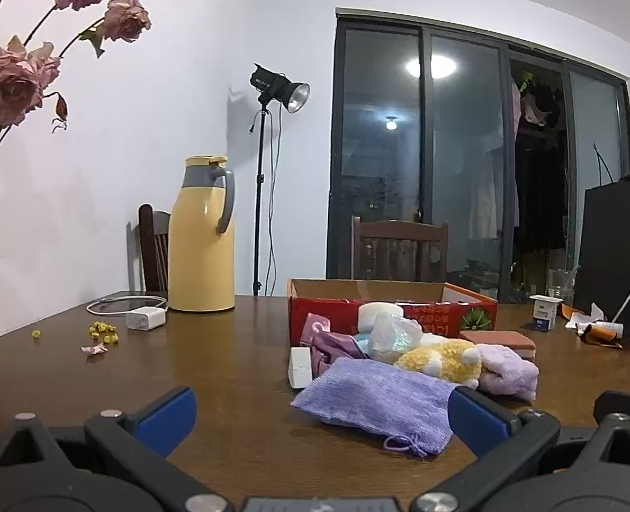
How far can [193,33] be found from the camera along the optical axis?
1399 millimetres

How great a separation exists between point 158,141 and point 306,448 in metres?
1.185

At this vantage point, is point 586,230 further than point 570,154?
No

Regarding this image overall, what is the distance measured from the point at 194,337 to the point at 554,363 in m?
0.544

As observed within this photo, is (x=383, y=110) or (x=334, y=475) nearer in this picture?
(x=334, y=475)

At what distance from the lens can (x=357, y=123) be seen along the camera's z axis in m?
2.370

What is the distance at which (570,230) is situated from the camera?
7.737ft

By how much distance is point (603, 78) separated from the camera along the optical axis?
2.221 metres

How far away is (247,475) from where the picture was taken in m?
0.240

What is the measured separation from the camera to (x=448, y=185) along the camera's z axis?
2.399 metres

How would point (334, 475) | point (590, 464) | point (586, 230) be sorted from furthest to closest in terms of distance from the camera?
point (586, 230) > point (334, 475) > point (590, 464)

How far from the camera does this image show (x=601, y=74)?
7.246 ft

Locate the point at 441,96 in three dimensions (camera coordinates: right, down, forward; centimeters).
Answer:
(81.3, -105.6, 233.8)

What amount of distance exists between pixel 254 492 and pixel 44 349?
16.83 inches

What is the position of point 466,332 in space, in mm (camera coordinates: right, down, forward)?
(221, 108, 538)

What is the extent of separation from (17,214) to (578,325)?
107.0 cm

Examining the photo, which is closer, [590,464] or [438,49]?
[590,464]

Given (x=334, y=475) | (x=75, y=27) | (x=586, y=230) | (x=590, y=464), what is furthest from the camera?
(x=586, y=230)

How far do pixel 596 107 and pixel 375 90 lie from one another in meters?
1.729

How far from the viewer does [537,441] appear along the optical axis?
0.245 feet

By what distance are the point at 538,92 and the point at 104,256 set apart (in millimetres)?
3174

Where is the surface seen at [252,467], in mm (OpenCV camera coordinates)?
(-46, 150, 251)

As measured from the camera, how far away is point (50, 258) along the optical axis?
662 mm
